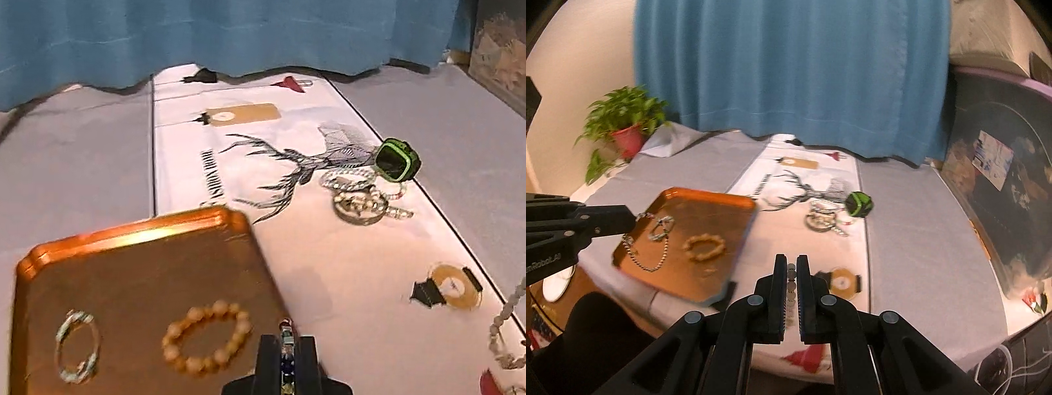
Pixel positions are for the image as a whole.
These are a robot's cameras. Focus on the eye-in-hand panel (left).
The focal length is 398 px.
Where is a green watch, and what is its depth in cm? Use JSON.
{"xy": [396, 159], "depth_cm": 47.1}
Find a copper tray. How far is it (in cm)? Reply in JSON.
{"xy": [54, 259], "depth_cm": 37.7}
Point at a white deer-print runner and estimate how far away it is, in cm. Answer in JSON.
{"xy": [226, 155], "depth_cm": 51.6}
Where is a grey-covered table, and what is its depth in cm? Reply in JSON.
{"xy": [485, 143], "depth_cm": 57.7}
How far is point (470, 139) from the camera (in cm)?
58.3
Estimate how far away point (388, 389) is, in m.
0.30
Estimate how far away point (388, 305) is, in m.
0.36
